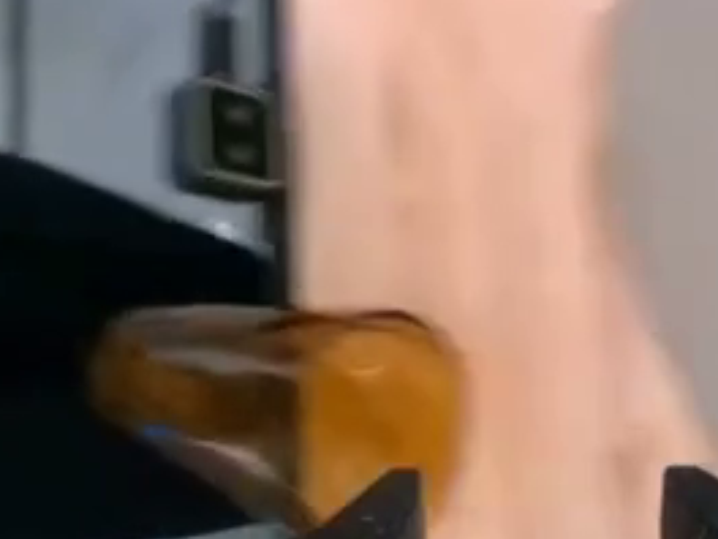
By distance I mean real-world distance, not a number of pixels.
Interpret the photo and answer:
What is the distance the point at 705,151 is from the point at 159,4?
1910mm

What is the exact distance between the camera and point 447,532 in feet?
1.11

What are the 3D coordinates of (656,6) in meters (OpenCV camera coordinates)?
(0.104, -0.091, 0.304)

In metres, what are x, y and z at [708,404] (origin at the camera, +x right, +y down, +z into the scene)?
(0.114, 0.044, 0.273)

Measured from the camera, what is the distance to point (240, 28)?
0.43m

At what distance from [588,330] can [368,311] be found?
10.1 cm

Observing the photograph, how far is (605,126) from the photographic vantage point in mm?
312

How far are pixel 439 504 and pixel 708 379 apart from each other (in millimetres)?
122

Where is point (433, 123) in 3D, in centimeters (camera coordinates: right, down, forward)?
(3.2, -5.9, 36.8)

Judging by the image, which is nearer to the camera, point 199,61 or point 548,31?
point 548,31

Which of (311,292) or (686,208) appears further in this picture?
(311,292)

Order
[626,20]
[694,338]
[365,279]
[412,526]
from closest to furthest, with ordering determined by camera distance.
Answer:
1. [412,526]
2. [694,338]
3. [626,20]
4. [365,279]

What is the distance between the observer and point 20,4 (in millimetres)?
2463

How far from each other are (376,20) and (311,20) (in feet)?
0.14

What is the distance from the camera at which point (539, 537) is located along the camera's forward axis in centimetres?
31.1

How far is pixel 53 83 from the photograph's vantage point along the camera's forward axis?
2.32 metres

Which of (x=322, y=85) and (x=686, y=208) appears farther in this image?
(x=322, y=85)

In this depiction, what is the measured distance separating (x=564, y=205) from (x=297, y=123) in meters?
0.15

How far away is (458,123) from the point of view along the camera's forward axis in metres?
0.36

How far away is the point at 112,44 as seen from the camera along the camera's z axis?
2.14 meters

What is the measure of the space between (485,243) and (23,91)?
2.29 metres

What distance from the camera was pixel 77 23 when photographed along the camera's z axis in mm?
2263

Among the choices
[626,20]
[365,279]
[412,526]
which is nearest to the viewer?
[412,526]
